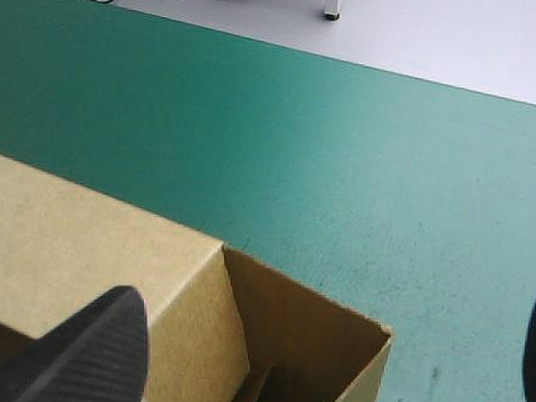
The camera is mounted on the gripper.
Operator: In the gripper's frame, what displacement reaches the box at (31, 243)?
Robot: left by 15.3 cm, down by 7.1 cm, forward by 17.4 cm
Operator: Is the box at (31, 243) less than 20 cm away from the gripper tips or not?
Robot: nope
